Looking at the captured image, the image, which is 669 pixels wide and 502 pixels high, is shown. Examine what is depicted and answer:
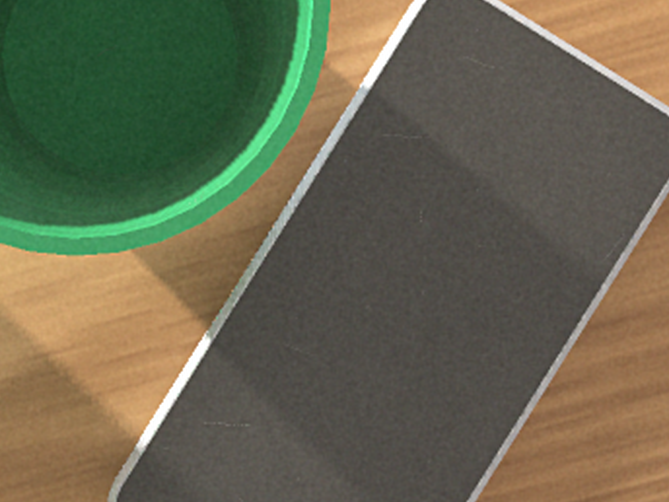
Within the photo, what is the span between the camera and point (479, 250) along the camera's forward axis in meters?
0.30

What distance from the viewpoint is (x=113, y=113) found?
0.30 meters

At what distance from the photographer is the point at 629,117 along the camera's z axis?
0.30 m

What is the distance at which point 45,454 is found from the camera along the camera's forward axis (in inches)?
12.06
